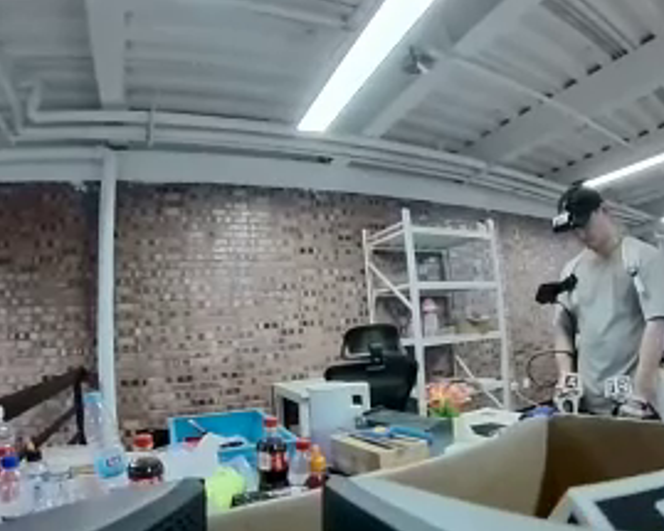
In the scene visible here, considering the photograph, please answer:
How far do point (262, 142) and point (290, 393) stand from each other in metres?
1.844

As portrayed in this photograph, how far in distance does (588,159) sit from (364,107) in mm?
3313

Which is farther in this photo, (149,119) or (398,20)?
(149,119)

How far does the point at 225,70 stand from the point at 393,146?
1428 mm

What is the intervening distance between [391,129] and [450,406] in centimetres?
292.0

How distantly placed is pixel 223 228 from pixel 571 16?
2.880m

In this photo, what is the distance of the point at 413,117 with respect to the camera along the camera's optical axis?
130.97 inches

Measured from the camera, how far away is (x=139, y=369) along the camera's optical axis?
231.2cm

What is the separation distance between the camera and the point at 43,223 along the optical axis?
219.1cm

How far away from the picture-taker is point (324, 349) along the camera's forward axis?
300.6 centimetres

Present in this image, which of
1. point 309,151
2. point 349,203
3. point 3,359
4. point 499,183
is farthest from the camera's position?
point 499,183

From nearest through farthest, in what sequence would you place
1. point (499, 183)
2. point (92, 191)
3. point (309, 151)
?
point (92, 191)
point (309, 151)
point (499, 183)

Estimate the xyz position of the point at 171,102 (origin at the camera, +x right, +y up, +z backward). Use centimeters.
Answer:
(-119.8, 128.9, -260.4)

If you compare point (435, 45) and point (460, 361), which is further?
point (460, 361)

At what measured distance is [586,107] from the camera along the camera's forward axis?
2.781 metres

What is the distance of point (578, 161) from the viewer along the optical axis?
14.463ft

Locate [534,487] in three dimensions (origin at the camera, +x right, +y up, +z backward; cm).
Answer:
(18.9, -19.4, -28.9)

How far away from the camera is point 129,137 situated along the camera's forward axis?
7.369 feet

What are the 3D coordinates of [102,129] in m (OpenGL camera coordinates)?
(-1.503, 0.950, -2.149)

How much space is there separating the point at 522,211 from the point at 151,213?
13.763ft

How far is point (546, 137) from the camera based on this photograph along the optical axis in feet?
10.465

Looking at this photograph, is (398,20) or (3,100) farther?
(3,100)

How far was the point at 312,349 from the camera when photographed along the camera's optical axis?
2.959 meters
